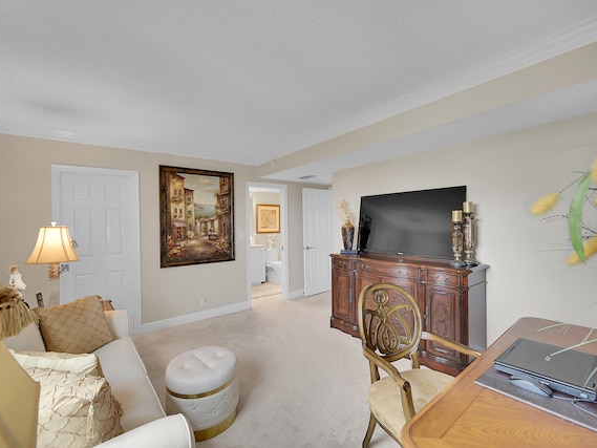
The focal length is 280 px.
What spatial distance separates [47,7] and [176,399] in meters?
2.34

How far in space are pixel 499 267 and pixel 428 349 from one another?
1.03m

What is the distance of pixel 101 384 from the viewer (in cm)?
107

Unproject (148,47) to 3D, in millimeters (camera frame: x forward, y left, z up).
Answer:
(1688, 936, 1095)

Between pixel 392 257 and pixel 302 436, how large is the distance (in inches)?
81.8

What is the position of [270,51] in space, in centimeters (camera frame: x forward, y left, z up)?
(178, 19, 111)

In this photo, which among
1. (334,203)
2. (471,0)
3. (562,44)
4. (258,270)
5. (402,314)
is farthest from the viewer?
(258,270)

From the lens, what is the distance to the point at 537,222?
2.49m

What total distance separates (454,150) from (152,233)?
3.76m

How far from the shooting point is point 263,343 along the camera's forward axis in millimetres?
3238

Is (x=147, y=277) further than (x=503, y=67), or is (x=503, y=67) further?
(x=147, y=277)

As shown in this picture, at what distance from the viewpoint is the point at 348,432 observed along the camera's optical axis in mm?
1894

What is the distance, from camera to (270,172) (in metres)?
4.41

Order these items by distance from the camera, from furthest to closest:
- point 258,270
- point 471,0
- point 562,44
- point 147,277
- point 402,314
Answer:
point 258,270
point 147,277
point 402,314
point 562,44
point 471,0

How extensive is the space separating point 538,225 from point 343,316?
2.17m

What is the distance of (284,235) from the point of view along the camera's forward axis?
16.6 ft

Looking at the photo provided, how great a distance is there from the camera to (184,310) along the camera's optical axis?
3.90 m

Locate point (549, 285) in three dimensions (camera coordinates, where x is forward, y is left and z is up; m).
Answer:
(2.43, -2.09, -0.52)

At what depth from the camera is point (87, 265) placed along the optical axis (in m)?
3.29

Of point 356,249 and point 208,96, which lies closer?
point 208,96

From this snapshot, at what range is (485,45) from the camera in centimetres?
180

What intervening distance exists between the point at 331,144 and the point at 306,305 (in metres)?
2.72

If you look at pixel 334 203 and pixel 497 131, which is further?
pixel 334 203
